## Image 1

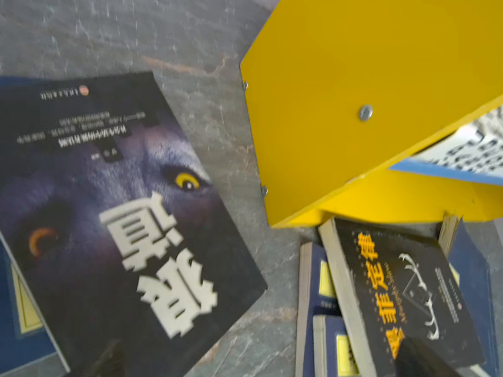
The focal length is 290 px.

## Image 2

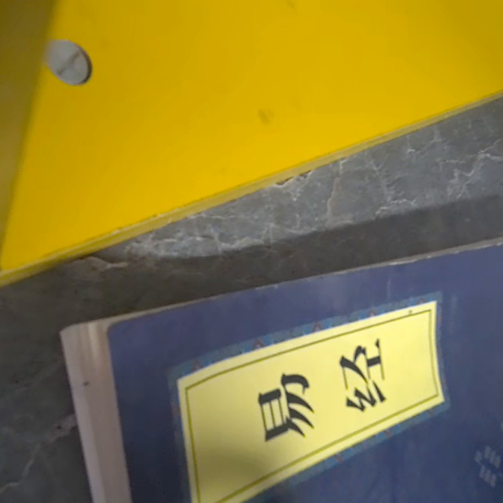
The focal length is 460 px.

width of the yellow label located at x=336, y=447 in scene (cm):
3
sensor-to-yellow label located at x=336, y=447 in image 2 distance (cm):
12
